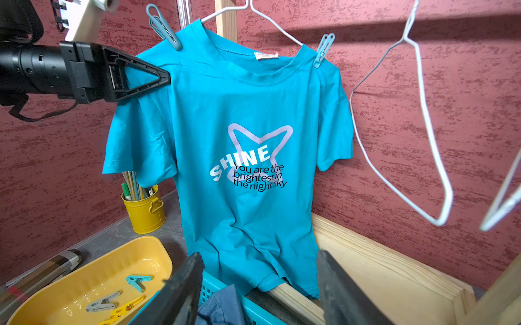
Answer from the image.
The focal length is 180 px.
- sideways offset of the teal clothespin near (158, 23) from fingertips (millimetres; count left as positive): 144
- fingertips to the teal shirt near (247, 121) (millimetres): 311
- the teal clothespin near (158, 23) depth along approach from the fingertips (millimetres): 249
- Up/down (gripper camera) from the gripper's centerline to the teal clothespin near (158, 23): up
